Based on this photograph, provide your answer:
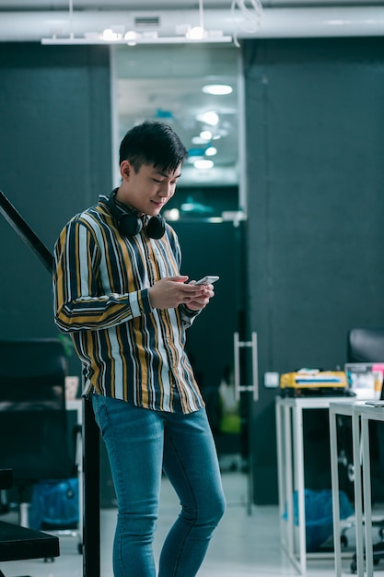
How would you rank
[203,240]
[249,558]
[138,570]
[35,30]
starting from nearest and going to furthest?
1. [138,570]
2. [249,558]
3. [35,30]
4. [203,240]

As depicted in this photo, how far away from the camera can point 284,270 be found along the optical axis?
5840 mm

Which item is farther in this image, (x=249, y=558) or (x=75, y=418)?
(x=75, y=418)

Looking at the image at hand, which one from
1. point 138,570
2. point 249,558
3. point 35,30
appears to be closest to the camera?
point 138,570

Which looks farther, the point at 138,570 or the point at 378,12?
the point at 378,12

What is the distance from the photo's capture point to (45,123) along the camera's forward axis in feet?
19.2

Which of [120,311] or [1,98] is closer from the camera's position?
[120,311]

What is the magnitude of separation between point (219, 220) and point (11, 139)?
160 centimetres

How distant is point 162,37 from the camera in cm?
557

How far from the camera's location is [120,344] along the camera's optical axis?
6.17 feet

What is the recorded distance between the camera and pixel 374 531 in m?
4.59

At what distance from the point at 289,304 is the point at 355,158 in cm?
117

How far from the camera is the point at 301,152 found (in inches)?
233

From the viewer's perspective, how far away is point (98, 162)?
5.86 m

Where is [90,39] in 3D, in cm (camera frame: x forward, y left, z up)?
(511, 63, 156)

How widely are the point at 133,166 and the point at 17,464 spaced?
8.02 ft

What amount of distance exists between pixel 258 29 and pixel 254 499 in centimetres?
316

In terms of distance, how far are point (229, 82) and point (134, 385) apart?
4.50 m

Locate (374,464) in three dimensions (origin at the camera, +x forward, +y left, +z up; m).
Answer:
(4.14, -0.92, -0.89)

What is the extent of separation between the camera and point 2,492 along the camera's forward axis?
5.35 meters

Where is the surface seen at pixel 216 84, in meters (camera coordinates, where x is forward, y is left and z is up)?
(6.00, -0.18, 1.49)

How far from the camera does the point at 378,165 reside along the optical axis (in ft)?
19.4

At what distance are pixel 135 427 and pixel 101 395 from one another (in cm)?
11
